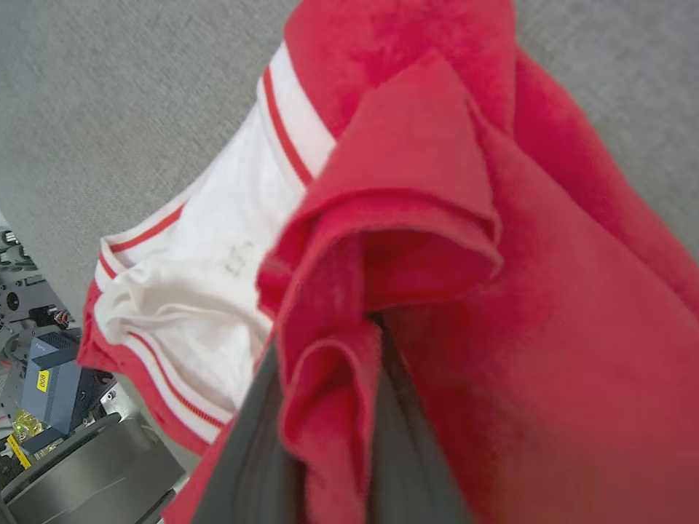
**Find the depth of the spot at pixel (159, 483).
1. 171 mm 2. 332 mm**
2.

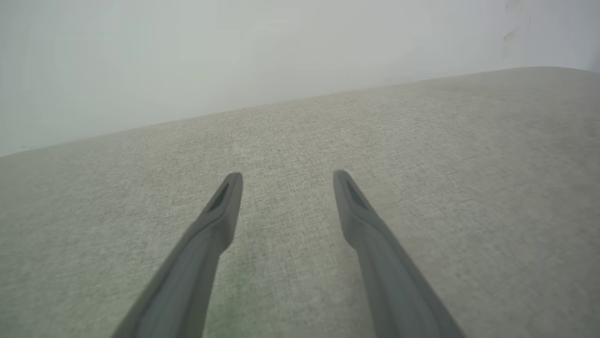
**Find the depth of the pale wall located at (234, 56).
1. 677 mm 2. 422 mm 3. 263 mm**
2.

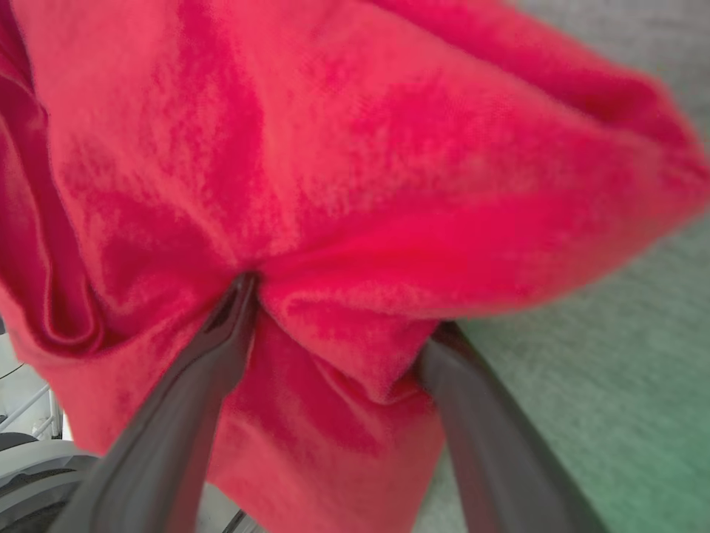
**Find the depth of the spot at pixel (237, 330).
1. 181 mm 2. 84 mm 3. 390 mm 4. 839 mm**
2.

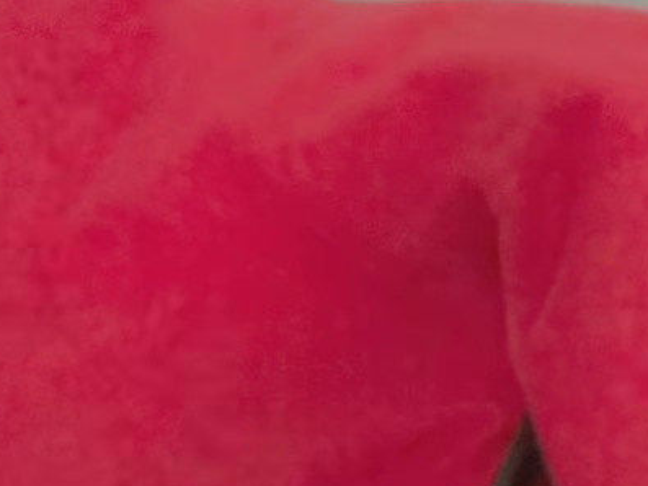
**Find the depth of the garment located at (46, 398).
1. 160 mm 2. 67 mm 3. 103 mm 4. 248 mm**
1.

